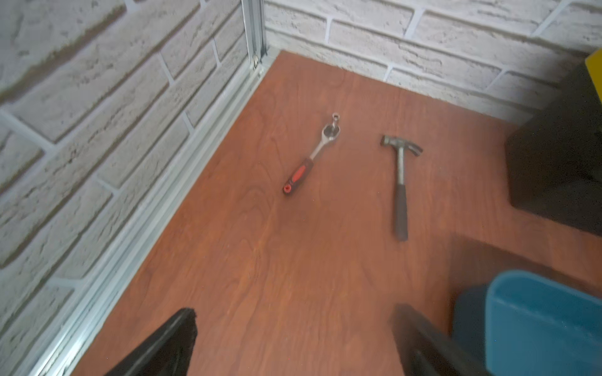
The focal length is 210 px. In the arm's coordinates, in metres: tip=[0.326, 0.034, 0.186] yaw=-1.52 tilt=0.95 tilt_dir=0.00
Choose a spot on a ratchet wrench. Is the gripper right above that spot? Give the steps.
Ratchet wrench: pixel (313, 156)
Spot straight below the gripper: (286, 311)
Offset right in the image ≈ 0.038 m
Offset up in the image ≈ 0.208 m
Image right, in the arm's axes = (cos(yaw), sin(yaw)) = (cos(-1.52), sin(-1.52)) = (0.051, -0.999)
Image up, in the arm's axes = (-sin(yaw), cos(yaw)) = (0.999, 0.051)
Move = offset right × image right + offset up × image up = 0.038 × (0.051, -0.999) + 0.208 × (0.999, 0.051) = (0.210, -0.027) m
Target = tip + move = (0.326, 0.034) + (0.210, -0.027) = (0.536, 0.007) m
Length of the move = √(0.210² + (-0.027)²) = 0.212 m
Lined up (within 0.02 m)? 0.212 ≥ 0.02, so no
